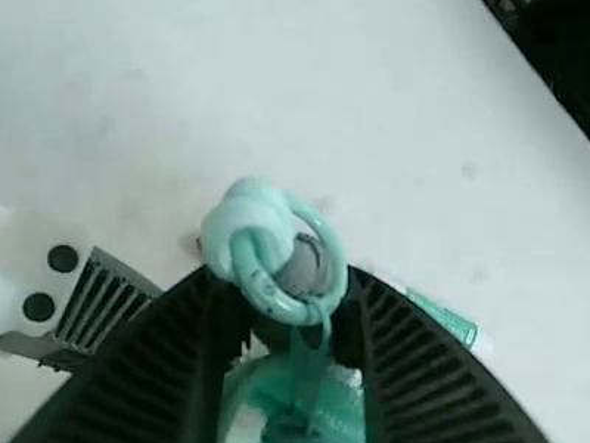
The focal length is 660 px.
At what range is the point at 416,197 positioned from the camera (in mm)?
433

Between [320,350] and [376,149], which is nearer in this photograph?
[320,350]

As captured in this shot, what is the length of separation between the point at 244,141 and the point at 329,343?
29.9 cm

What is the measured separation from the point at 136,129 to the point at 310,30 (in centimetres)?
15.5

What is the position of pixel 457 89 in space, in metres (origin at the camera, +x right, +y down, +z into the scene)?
(0.123, -0.100, 0.492)

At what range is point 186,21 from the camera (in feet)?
1.448

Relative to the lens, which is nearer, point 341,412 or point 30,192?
point 341,412

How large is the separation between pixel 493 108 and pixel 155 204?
26.8 centimetres

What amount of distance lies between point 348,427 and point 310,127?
315 millimetres

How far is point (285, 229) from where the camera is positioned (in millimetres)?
118

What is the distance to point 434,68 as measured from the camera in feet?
1.620

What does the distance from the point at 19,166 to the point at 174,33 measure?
136mm

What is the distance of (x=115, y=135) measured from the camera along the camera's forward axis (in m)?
0.387

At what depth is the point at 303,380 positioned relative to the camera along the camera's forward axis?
0.420ft

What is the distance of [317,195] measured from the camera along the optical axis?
41.0 centimetres

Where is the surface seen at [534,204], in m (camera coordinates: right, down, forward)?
(0.170, -0.012, 0.463)

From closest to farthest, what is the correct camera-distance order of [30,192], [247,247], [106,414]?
[106,414]
[247,247]
[30,192]

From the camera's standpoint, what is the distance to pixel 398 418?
92 mm

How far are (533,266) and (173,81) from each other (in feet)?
0.862

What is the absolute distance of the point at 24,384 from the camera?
0.306 meters

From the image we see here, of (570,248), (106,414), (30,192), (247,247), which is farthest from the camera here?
(570,248)

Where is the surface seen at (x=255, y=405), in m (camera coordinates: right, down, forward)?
(-0.007, 0.035, 0.129)

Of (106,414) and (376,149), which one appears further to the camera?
(376,149)
